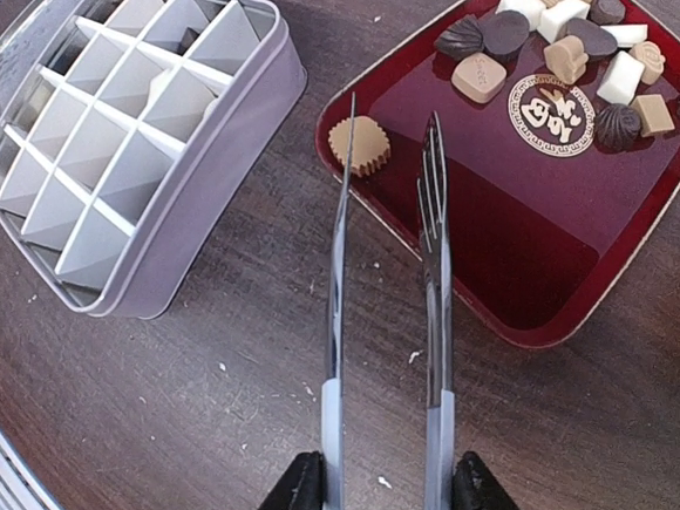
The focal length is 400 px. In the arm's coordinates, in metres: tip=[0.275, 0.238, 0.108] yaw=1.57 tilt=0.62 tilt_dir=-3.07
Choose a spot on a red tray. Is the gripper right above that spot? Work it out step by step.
Red tray: pixel (534, 249)
Going straight down, the gripper lands at: (398, 406)
Offset right in the image ~ 0.072 m
Offset up in the image ~ 0.077 m
Image right, in the arm's axes = (cos(yaw), sin(yaw)) = (cos(1.57), sin(1.57)) = (0.001, 1.000)
Image up, in the arm's axes = (-sin(yaw), cos(yaw)) = (-1.000, 0.001)
Move = offset right * image right + offset up * image up = 0.072 * (0.001, 1.000) + 0.077 * (-1.000, 0.001) = (-0.077, 0.072) m
Goal = tip + move = (0.275, 0.238) + (-0.077, 0.072) = (0.198, 0.310) m
Length of the move = sqrt((-0.077)**2 + 0.072**2) = 0.105 m
Lined up (within 0.02 m)? 0.105 >= 0.02, so no
